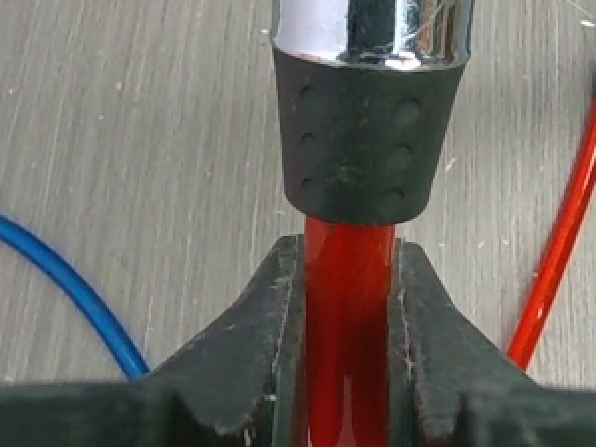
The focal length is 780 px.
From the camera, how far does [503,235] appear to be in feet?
1.382

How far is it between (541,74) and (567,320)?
144 mm

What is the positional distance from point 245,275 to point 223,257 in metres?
0.016

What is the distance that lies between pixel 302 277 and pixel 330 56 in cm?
4.4

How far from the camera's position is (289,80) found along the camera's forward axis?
92 mm

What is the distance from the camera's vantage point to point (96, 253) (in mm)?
435

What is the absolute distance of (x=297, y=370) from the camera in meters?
0.105

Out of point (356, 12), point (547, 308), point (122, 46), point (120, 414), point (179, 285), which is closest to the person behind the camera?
point (120, 414)

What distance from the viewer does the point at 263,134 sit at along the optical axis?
44.6 centimetres

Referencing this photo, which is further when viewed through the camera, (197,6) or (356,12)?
(197,6)

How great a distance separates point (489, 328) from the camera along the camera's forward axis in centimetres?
40.9

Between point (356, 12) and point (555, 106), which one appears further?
point (555, 106)

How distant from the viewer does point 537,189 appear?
1.400ft

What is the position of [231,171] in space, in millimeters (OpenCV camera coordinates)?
(-37, -30, 442)

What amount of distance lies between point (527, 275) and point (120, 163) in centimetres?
23.4

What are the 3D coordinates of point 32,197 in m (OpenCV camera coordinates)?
(-0.148, -0.015, 0.446)

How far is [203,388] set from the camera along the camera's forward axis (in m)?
0.081

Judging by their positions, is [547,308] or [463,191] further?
[463,191]

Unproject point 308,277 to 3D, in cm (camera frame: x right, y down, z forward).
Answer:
(0.2, 0.8, 11.3)

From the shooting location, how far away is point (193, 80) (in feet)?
1.505

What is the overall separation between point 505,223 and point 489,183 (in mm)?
24

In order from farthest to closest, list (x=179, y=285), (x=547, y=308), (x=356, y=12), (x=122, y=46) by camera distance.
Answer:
(x=122, y=46) → (x=179, y=285) → (x=547, y=308) → (x=356, y=12)

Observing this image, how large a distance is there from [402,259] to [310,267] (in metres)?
0.024
